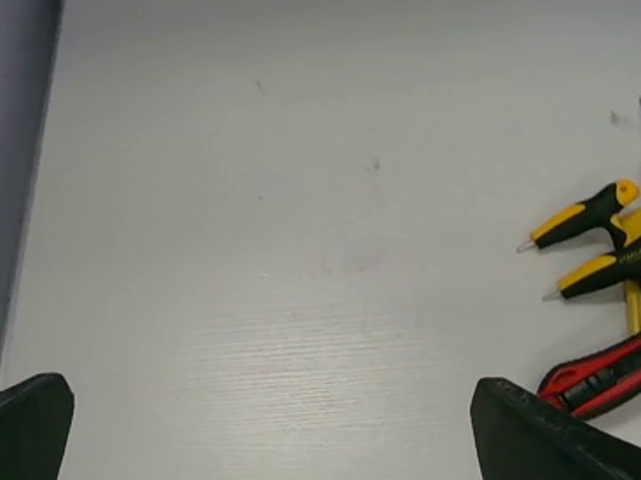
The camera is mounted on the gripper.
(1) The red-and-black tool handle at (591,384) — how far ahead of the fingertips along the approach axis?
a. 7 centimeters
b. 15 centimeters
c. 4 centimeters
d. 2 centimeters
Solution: b
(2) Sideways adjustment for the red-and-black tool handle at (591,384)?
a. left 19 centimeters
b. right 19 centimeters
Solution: b
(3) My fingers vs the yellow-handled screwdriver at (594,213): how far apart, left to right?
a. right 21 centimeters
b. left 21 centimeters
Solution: a
